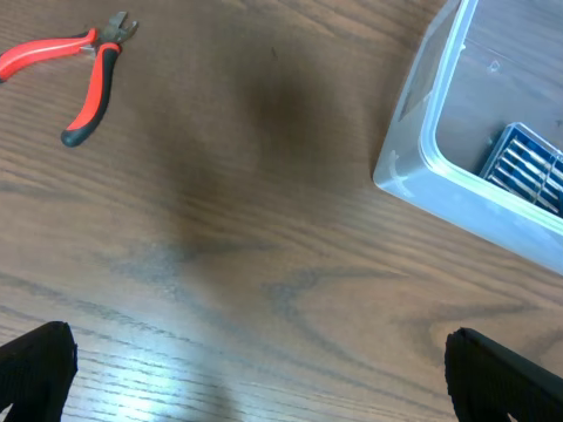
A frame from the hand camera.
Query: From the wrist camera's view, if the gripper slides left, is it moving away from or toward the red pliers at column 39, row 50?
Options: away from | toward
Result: toward
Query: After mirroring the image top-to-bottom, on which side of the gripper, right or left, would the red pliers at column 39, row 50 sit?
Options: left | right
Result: left
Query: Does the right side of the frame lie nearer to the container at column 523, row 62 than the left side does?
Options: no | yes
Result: yes
